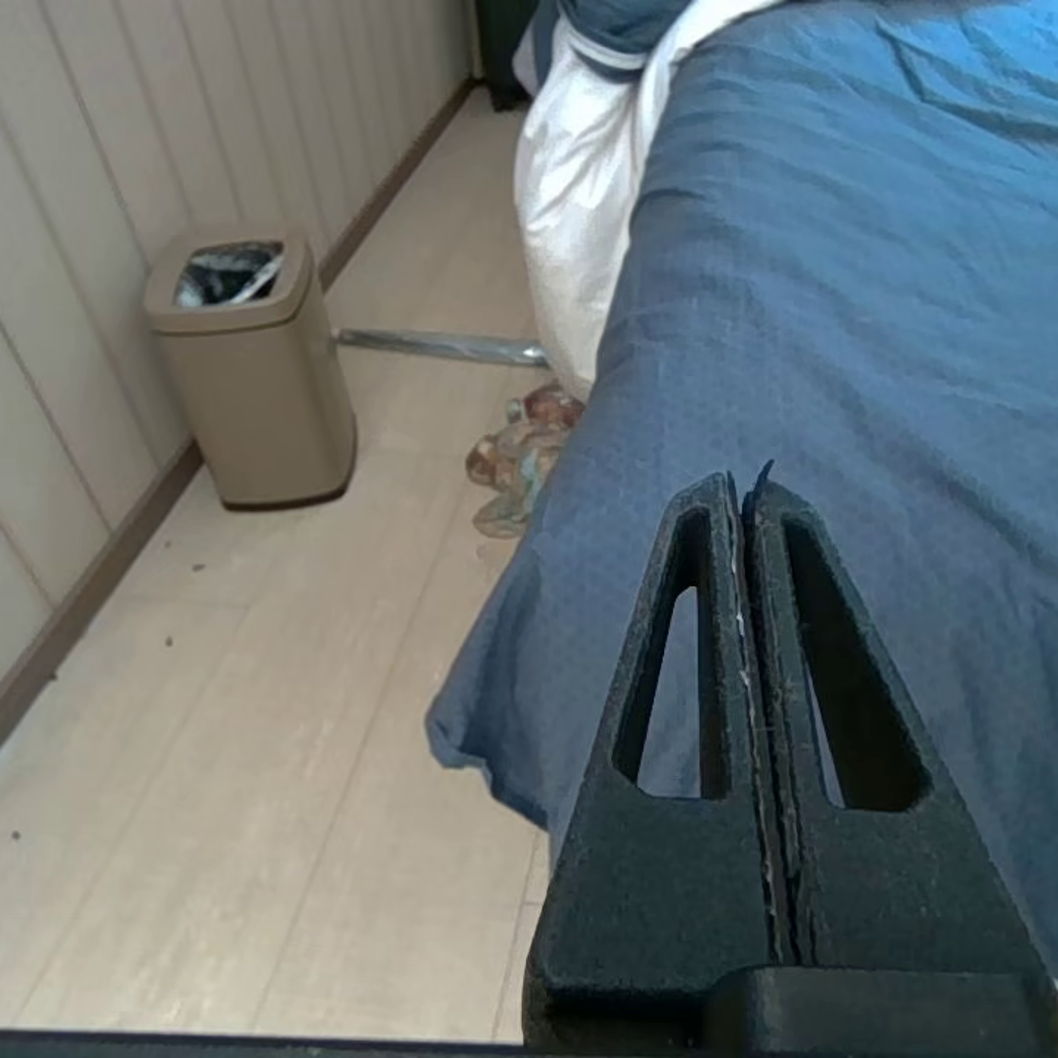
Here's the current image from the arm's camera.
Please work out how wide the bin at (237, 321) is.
about 19.1 cm

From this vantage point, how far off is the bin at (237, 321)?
about 112.6 cm

